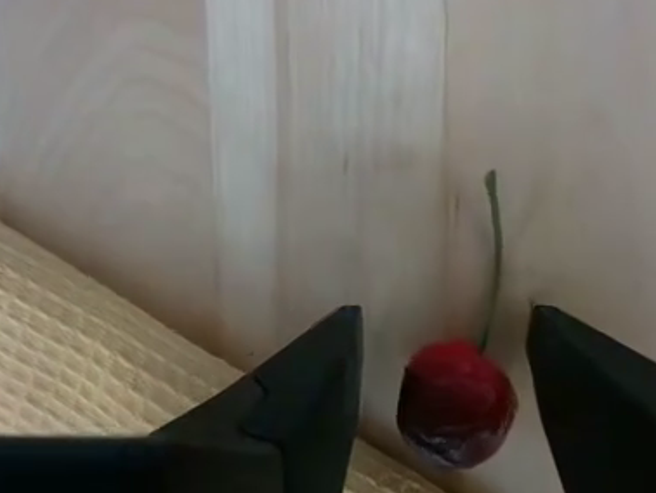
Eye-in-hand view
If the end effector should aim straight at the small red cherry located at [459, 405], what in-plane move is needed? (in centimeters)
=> right 0.0 cm, down 0.6 cm
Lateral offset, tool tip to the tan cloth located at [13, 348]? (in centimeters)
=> left 8.0 cm
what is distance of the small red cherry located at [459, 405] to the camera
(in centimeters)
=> 9.7 cm
